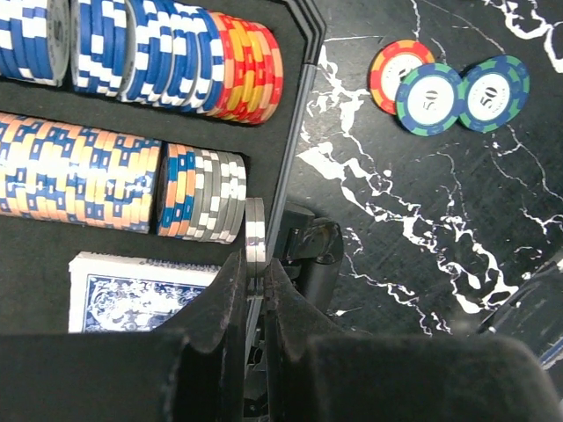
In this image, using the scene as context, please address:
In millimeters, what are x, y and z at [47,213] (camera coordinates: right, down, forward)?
(-88, 1, 137)

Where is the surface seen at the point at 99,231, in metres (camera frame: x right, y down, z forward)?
(-0.077, 0.009, 0.157)

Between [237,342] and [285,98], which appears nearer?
[237,342]

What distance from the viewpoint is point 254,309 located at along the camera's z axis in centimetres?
18.2

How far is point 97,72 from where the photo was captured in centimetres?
12.9

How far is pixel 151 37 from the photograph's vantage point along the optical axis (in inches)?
5.07

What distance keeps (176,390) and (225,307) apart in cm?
5.2

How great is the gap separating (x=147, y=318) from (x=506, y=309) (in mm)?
261

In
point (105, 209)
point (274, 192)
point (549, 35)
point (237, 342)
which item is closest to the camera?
point (237, 342)

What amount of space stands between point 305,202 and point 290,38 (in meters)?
0.101

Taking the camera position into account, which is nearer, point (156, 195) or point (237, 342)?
point (237, 342)

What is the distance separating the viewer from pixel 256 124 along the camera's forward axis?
0.161 metres

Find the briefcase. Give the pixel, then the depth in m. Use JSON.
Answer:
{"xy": [298, 105], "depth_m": 0.159}

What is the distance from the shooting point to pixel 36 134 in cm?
13.2

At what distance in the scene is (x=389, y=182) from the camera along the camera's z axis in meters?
0.238

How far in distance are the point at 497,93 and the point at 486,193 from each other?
0.210ft

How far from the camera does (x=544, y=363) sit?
1.037 feet

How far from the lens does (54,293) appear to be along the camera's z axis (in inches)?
6.31
